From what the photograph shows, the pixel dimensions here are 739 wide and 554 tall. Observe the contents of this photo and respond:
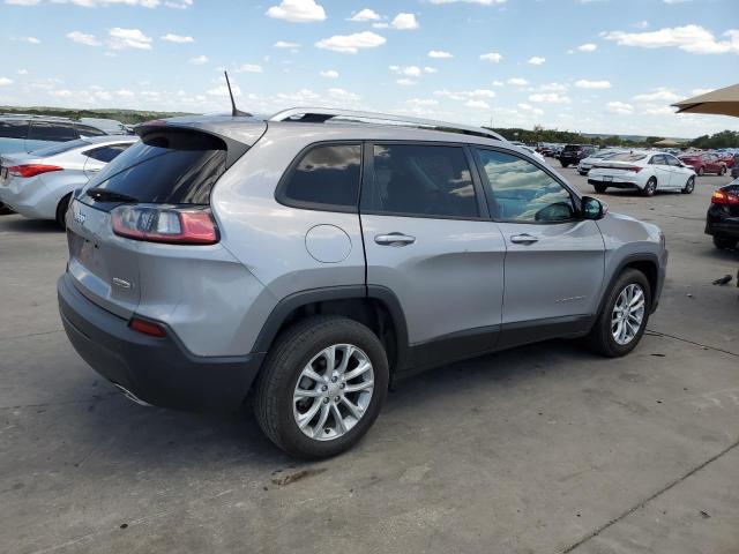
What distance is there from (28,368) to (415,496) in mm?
2927

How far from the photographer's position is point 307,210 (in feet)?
9.80

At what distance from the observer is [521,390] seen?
4.20 meters

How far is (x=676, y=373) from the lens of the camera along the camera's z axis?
15.1 ft

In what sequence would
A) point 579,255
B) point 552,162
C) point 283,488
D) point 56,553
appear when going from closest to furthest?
point 56,553
point 283,488
point 579,255
point 552,162

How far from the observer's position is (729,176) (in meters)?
41.4

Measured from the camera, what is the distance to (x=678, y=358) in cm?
496

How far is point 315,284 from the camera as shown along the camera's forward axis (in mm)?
2953

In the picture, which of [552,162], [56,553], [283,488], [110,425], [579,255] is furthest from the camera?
[552,162]

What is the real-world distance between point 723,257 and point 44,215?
33.8 ft

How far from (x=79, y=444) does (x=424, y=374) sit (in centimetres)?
228

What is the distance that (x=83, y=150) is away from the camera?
29.9ft

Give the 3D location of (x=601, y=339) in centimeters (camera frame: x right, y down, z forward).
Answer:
(177, 48, 472)

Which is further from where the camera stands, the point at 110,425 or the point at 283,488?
the point at 110,425

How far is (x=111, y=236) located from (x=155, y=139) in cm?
67

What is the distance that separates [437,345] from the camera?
11.7 feet

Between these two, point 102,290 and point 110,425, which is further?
point 110,425

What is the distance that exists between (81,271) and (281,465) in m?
1.45

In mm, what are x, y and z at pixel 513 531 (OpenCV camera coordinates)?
(624, 1106, 2678)

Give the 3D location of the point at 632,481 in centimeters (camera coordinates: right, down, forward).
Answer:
(132, 103, 310)

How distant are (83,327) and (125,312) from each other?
1.23ft

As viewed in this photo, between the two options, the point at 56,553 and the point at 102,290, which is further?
the point at 102,290

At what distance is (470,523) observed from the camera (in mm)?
2719
